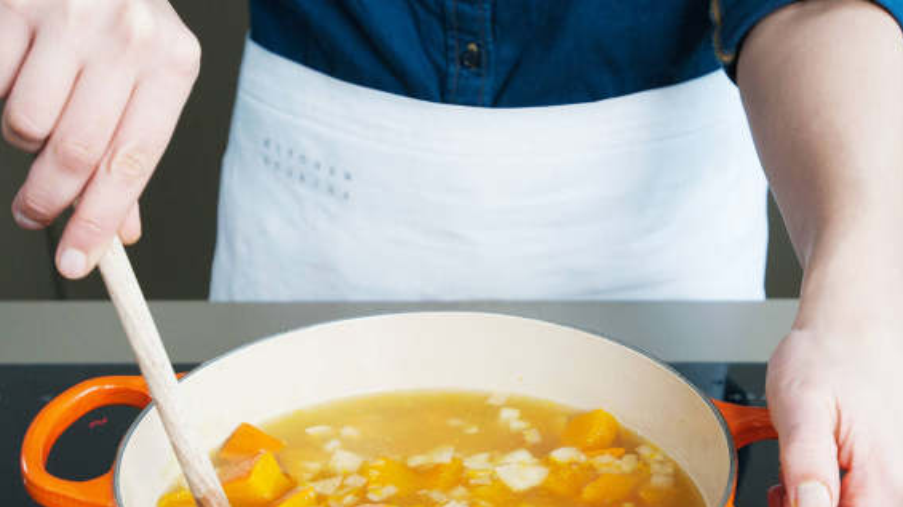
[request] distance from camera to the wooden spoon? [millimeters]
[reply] 644
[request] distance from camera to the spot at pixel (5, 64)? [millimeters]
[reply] 603
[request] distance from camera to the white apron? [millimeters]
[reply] 1049
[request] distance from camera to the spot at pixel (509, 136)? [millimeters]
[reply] 1026
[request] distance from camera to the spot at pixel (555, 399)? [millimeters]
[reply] 800
